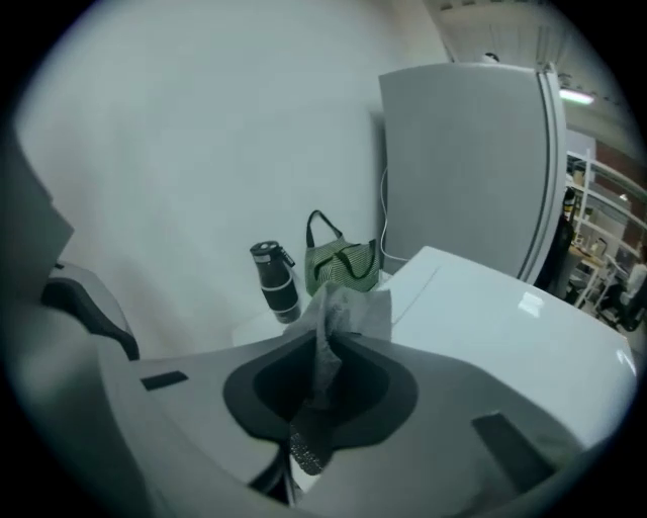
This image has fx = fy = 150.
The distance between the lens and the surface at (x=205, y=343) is 13.3 inches.
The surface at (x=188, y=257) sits 11.3 inches from the camera.
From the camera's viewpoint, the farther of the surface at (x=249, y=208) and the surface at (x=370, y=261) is the surface at (x=370, y=261).
